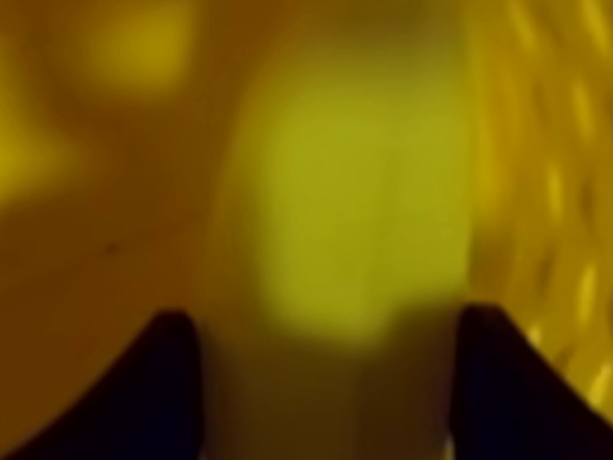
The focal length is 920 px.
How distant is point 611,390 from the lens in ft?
0.624

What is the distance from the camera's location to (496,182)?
202mm

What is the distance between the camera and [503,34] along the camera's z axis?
18.2 cm

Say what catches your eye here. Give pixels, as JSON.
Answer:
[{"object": "pale banana", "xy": [345, 180]}]

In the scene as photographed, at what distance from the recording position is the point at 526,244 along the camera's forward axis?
0.673 feet

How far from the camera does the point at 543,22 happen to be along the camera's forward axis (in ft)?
0.579

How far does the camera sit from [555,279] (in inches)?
7.94
